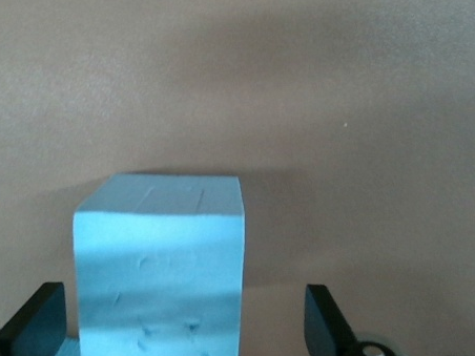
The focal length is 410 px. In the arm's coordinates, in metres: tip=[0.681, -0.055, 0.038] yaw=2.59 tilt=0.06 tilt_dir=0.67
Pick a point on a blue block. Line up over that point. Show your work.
Blue block: pixel (159, 264)
Going straight down, the gripper lands at: (184, 307)
Offset right in the picture ≈ -0.007 m
Offset up in the picture ≈ 0.026 m
Picture right, in the arm's axes = (cos(yaw), sin(yaw)) = (cos(2.59), sin(2.59)) = (-0.852, 0.524)
Picture up, in the arm's axes = (-sin(yaw), cos(yaw)) = (-0.524, -0.852)
Move = offset right × picture right + offset up × picture up = -0.007 × (-0.852, 0.524) + 0.026 × (-0.524, -0.852) = (-0.008, -0.026) m
Goal = tip + move = (0.681, -0.055) + (-0.008, -0.026) = (0.673, -0.081) m
Length of the move = √((-0.008)² + (-0.026)²) = 0.027 m
Lined up to begin with (within 0.02 m)? 0.027 ≥ 0.02, so no
